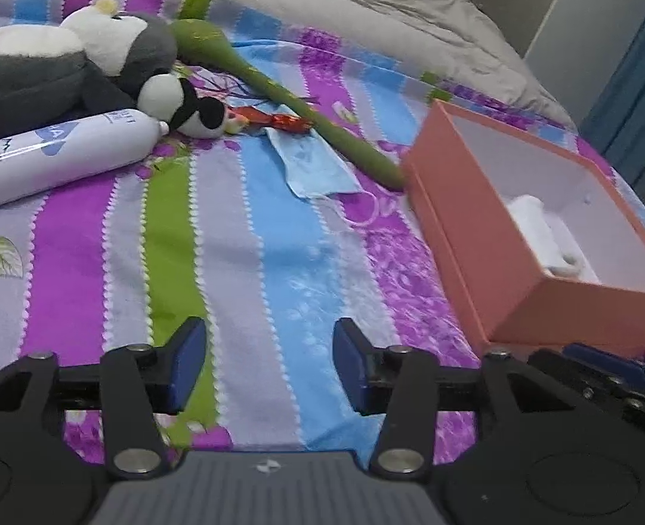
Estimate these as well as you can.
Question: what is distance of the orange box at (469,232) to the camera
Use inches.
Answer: 17.5 inches.

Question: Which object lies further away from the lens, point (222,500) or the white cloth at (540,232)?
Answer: The white cloth at (540,232).

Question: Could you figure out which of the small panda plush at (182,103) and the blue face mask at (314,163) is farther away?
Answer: The blue face mask.

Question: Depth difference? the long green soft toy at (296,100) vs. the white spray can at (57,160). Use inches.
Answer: 9.4 inches.

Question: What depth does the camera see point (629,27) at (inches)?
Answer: 70.8 inches.

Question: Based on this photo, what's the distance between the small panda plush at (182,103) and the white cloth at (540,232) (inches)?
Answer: 17.5 inches.

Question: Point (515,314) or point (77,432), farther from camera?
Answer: Point (515,314).

